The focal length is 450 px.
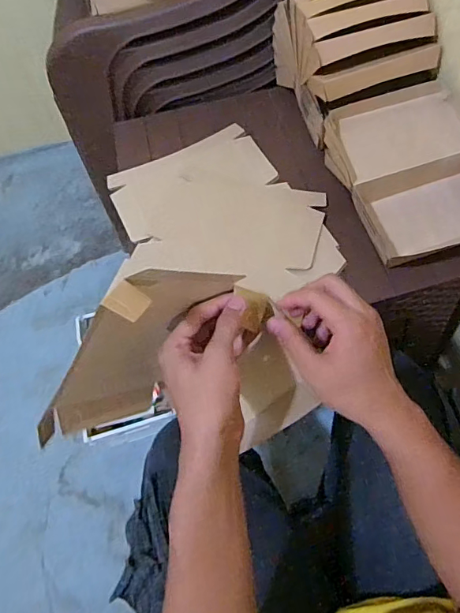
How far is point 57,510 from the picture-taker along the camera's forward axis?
3.800 feet

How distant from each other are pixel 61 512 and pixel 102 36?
3.279 feet

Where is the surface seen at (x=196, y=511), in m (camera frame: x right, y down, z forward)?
(-0.021, 0.150, 0.384)

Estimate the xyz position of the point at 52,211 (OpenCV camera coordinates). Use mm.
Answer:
(-560, -326, 1515)

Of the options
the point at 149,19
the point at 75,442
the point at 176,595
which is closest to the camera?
the point at 176,595

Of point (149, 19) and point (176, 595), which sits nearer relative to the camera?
point (176, 595)

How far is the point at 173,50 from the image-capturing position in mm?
748

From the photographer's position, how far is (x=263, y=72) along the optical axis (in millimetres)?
780

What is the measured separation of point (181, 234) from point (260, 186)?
141 millimetres

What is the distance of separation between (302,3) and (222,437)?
1.835 feet

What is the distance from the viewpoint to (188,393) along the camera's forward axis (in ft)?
1.32

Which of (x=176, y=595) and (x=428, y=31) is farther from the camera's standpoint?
(x=428, y=31)

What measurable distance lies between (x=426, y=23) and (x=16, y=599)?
4.370 ft

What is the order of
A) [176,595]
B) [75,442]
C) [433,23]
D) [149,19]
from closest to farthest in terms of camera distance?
[176,595]
[433,23]
[149,19]
[75,442]

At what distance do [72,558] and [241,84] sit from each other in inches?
41.19

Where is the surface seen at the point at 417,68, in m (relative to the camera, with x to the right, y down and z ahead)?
(0.276, -0.351, 0.590)

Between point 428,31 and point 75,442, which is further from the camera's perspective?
point 75,442

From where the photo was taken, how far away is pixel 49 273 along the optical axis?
145.7 cm

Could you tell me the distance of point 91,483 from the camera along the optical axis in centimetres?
115.5

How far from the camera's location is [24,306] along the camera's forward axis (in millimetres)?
1386

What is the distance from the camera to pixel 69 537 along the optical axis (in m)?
1.14

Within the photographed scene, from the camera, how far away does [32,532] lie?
115.8 centimetres

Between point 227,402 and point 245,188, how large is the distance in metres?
0.38
